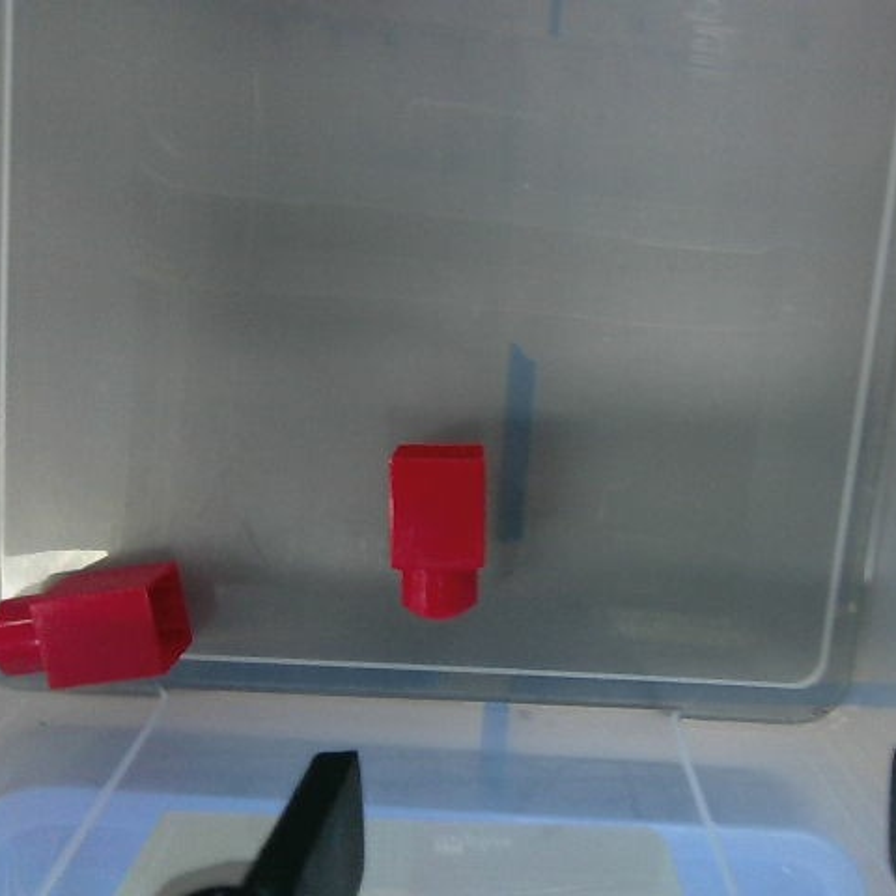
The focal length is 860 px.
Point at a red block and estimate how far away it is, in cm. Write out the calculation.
Pixel: (103, 626)
Edge pixels: (80, 572), (94, 683)
Size in the image = √((94 − 80)² + (683 − 572)²) = 112 px
Real size ≈ 3.9 cm
Distance = focal length × real size ÷ size in the image = 860 × 3.9 ÷ 112 = 29.9 cm
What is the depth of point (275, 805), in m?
0.319
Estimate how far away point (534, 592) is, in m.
0.328
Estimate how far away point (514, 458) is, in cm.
32.0
